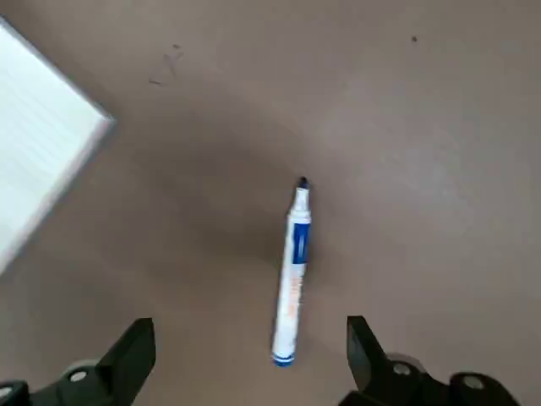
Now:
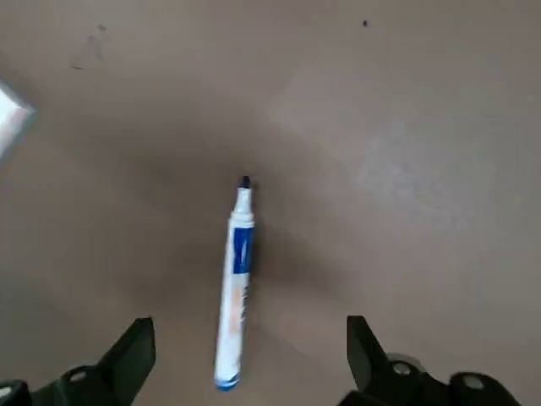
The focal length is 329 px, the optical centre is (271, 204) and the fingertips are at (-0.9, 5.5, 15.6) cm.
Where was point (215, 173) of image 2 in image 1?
[275, 175]
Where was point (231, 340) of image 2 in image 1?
[288, 322]
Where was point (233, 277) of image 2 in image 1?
[292, 266]
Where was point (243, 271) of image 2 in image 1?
[301, 262]
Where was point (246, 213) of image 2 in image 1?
[304, 210]
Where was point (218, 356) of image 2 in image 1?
[276, 335]
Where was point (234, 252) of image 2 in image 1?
[293, 245]
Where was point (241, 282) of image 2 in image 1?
[298, 271]
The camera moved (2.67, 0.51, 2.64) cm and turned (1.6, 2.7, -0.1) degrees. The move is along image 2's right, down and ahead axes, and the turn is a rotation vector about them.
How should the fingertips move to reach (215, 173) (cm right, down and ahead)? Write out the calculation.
In image 1: (275, 175)
Lens distortion: small
With the camera's turn undone = (275, 175) rotated by (-1.6, -2.7, 0.1) degrees = (260, 184)
Shift in x = 260 - 215 = 45 px
Pixels from centre = 260 - 271 = -11 px
Depth = (focal length * move right - pixels from centre * move ahead) / shift = (329 * 2.67 - (-11) * 2.64) / 45 = (878.43 - (-29.04)) / 45 = 907.47 / 45 = 20.2 cm
Right of the camera = (x - centre x) * depth / focal length = (215 - 271) * 20.2 / 329 = -3.4 cm
Down from the camera = (y - centre y) * depth / focal length = (173 - 204) * 20.2 / 329 = -1.9 cm
Offset = (right, down, depth) - fingertips = (-3.4, -1.9, 20.2) - (-0.9, 5.5, 15.6) = (-2.5, -7.4, 4.6) cm
Between the fingers? no
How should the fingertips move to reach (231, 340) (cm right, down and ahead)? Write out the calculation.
In image 1: (288, 322)
Lens distortion: small
With the camera's turn undone = (288, 322) rotated by (-1.6, -2.7, 0.1) degrees = (272, 332)
Shift in x = 272 - 231 = 41 px
Pixels from centre = 272 - 271 = 1 px
Depth = (focal length * move right - pixels from centre * move ahead) / shift = (329 * 2.67 - 1 * 2.64) / 41 = (878.43 - 2.64) / 41 = 875.79 / 41 = 21.4 cm
Right of the camera = (x - centre x) * depth / focal length = (231 - 271) * 21.4 / 329 = -2.6 cm
Down from the camera = (y - centre y) * depth / focal length = (340 - 204) * 21.4 / 329 = 8.8 cm
Offset = (right, down, depth) - fingertips = (-2.6, 8.8, 21.4) - (-0.9, 5.5, 15.6) = (-1.7, 3.3, 5.8) cm
Between the fingers? no
